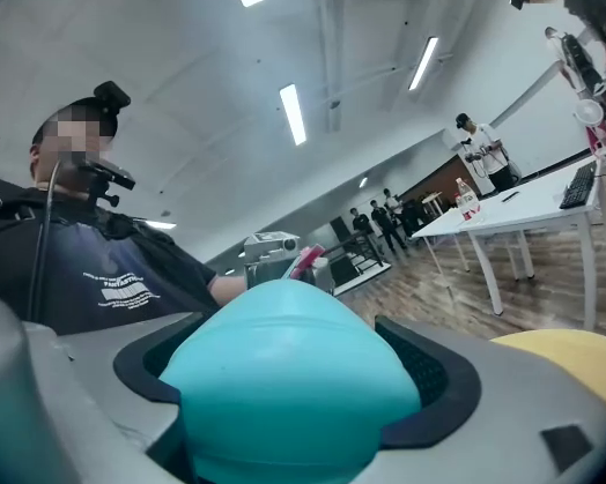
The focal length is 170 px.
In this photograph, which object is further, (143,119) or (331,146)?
(331,146)

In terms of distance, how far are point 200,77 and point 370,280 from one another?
6.289m

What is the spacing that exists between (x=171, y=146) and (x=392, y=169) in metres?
8.430

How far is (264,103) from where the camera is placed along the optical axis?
3.333 meters

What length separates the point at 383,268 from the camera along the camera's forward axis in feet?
16.452

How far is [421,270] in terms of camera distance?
353.5 cm

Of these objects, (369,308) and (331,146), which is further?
(331,146)

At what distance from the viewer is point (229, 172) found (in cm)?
508.2

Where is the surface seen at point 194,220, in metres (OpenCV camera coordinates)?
(-3.857, -0.744, 5.581)

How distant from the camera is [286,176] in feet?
17.784

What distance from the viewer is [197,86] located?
2.174 meters

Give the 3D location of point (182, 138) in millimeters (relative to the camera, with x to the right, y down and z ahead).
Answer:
(-2740, -2361, 3072)

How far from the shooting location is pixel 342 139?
520.2cm

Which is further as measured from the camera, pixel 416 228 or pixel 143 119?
pixel 416 228

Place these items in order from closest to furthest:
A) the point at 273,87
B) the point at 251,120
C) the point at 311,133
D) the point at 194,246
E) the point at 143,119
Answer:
the point at 143,119 → the point at 273,87 → the point at 251,120 → the point at 311,133 → the point at 194,246

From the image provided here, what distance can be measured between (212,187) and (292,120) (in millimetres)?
3767

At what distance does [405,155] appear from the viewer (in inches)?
278.42

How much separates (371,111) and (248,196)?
5.075m

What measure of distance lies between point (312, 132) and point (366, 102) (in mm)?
1925

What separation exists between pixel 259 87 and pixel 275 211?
3556 mm

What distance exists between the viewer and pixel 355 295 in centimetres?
456.8

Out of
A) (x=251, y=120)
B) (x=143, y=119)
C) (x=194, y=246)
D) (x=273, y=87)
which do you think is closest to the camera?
(x=143, y=119)

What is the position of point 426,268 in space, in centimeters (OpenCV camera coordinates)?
(268.7, 61.2, 348.0)
